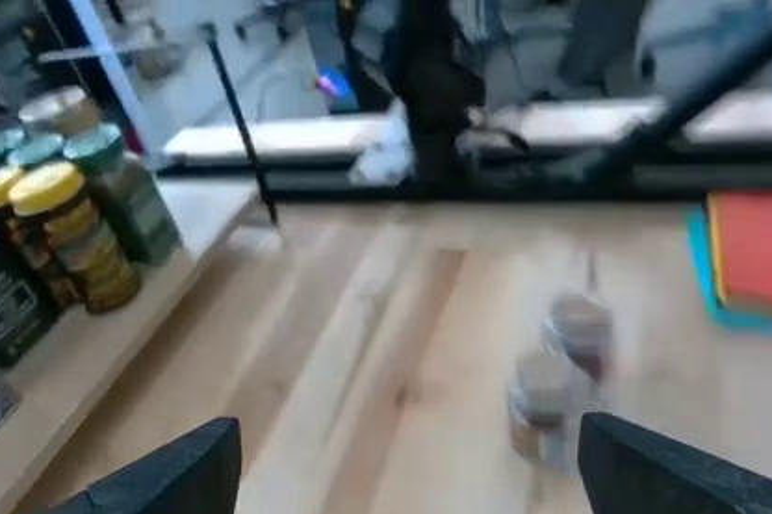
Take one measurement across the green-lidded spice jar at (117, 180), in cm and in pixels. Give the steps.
Real size ≈ 10.9 cm
Edges: (87, 132), (166, 256)
Size in the image = √((166 - 87)² + (256 - 132)²) = 147 px
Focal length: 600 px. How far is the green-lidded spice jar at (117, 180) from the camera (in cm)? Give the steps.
Distance from the camera = focal length × real size / size in the image = 600 × 10.9 / 147 = 44.5 cm
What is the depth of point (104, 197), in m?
0.447
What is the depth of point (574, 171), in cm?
48.8
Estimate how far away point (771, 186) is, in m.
0.435
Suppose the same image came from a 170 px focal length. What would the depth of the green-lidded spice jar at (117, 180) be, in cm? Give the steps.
Distance from the camera = focal length × real size / size in the image = 170 × 10.9 / 147 = 12.6 cm
